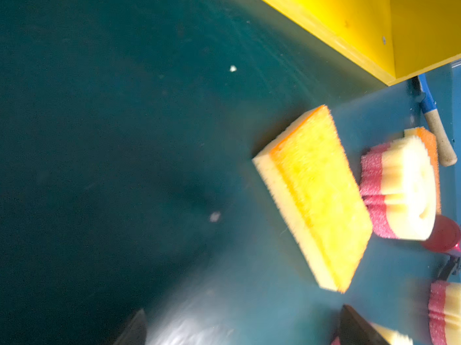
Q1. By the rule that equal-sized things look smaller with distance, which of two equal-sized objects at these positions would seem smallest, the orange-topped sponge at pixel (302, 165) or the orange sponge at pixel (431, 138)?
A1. the orange sponge

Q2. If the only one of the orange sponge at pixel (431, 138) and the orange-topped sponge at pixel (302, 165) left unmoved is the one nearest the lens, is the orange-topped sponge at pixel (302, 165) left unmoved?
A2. yes

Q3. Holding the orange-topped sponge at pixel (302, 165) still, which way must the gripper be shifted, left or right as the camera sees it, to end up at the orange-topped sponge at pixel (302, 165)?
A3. right

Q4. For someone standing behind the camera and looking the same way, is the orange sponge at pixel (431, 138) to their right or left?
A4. right

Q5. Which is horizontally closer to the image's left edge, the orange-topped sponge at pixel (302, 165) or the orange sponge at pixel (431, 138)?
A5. the orange-topped sponge

